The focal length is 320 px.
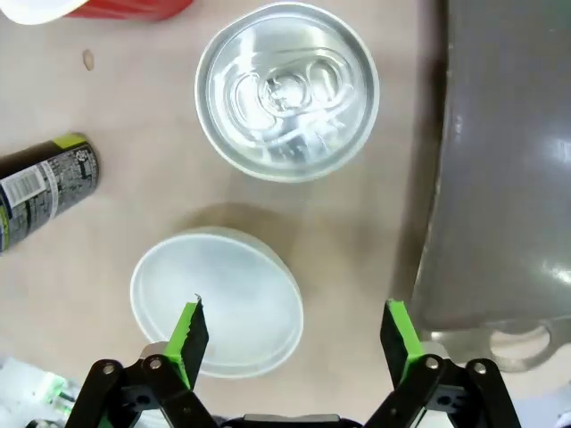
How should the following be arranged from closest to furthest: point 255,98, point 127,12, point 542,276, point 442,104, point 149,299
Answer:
point 255,98 < point 127,12 < point 442,104 < point 149,299 < point 542,276

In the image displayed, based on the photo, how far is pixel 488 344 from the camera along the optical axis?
23.7 centimetres

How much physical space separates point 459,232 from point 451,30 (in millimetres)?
140

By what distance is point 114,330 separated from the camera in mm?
268

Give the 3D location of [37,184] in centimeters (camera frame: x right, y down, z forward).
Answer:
(-13.7, -2.0, 14.0)

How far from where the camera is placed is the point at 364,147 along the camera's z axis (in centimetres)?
19.6

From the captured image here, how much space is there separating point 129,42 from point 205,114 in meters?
0.155

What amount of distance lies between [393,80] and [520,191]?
0.127 metres

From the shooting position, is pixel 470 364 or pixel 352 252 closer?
pixel 470 364

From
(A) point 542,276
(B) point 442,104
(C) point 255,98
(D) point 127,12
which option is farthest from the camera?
(A) point 542,276

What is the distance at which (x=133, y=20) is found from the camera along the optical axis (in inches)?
6.69

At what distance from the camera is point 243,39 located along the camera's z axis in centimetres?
7.2

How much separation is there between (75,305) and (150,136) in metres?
0.190

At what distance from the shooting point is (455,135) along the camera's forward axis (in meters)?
0.187

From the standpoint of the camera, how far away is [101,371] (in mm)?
88

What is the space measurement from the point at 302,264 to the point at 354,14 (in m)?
0.171

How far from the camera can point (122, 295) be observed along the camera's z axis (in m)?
0.251

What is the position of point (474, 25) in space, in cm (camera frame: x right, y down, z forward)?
(12.2, -12.7, 15.7)

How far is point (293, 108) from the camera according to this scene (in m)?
0.079

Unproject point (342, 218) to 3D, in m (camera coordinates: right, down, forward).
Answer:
(0.037, -0.002, 0.214)

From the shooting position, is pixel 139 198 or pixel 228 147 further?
pixel 139 198

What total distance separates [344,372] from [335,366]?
1.2 cm

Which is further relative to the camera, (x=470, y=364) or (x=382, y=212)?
(x=382, y=212)
